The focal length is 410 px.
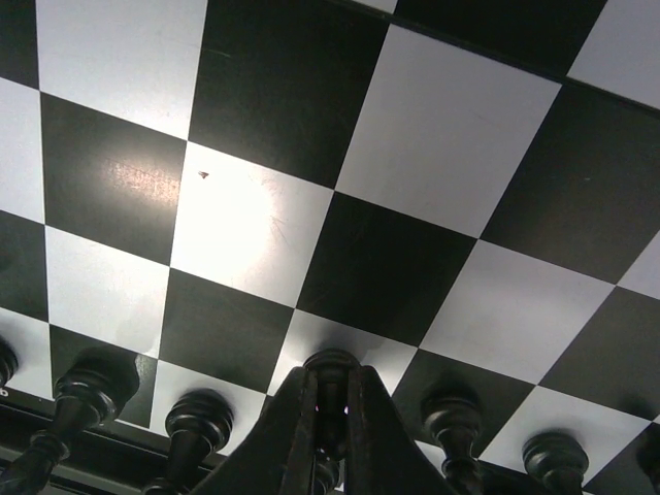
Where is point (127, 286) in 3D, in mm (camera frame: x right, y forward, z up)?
(-51, 101, -10)

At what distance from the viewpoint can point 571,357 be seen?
0.310 feet

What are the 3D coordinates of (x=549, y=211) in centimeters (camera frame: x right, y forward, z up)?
(4.3, 7.9, 0.7)

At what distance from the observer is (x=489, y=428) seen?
4.26 inches

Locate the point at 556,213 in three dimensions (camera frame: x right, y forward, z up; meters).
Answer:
(0.045, 0.080, 0.007)

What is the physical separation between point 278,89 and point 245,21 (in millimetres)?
12

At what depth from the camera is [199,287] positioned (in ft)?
0.322

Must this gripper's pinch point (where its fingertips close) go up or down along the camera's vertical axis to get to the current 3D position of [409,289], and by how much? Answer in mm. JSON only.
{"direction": "up", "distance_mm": 24}

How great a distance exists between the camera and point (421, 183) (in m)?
0.080

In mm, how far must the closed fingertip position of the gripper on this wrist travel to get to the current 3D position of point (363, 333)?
15

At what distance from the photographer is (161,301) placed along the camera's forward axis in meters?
0.102

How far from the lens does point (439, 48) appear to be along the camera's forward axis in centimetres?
6.9

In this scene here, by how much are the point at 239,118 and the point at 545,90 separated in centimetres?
5.6

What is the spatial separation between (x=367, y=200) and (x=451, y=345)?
0.042m

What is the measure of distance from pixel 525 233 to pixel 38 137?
10.5 cm

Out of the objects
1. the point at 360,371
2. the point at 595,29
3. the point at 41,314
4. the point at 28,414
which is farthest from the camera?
the point at 28,414

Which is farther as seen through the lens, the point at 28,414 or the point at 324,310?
the point at 28,414

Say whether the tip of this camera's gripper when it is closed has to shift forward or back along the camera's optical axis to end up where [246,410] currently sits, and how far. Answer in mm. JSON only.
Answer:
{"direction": "forward", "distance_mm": 21}

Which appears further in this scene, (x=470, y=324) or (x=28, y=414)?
(x=28, y=414)

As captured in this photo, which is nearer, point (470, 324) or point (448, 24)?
point (448, 24)

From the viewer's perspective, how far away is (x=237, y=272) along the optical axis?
95 millimetres

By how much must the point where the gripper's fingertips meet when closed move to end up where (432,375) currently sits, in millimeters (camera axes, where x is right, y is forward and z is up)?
(25, 7, 1)

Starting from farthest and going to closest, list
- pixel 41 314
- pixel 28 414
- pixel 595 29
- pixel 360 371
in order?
pixel 28 414, pixel 41 314, pixel 360 371, pixel 595 29

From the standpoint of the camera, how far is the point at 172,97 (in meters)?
0.078

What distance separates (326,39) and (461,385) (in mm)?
85

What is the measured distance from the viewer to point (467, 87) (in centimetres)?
7.1

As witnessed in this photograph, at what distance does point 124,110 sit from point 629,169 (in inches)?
3.86
